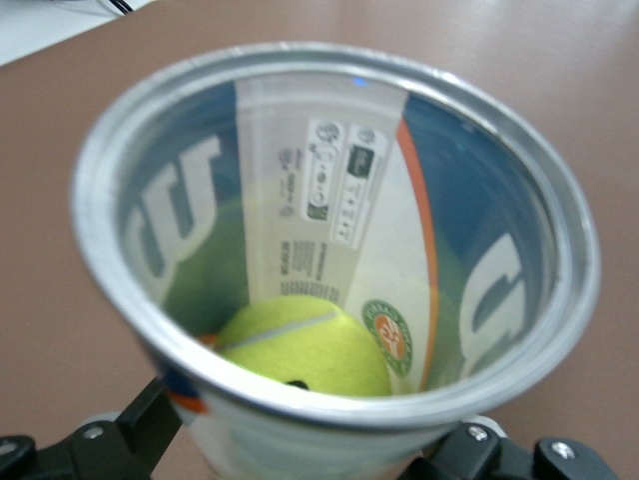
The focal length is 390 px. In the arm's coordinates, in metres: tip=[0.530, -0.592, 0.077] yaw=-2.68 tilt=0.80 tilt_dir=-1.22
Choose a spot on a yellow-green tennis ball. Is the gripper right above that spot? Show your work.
Yellow-green tennis ball: at (305, 345)
Where the gripper would land: (291, 438)
Offset right in the picture ~ 0.003 m
Offset up in the picture ~ 0.024 m
Picture right, in the arm's axes = (cos(yaw), sin(yaw)) = (cos(-2.68), sin(-2.68)) = (-0.895, -0.445)
Picture up, in the arm's axes = (-sin(yaw), cos(yaw)) = (0.445, -0.895)
Move = offset right * picture right + offset up * picture up = 0.003 * (-0.895, -0.445) + 0.024 * (0.445, -0.895) = (0.008, -0.023) m
Target = tip + move = (0.530, -0.592) + (0.008, -0.023) = (0.538, -0.615) m
Distance to move = sqrt(0.008**2 + (-0.023)**2) = 0.024 m
Lined up (within 0.02 m)? 0.024 >= 0.02, so no
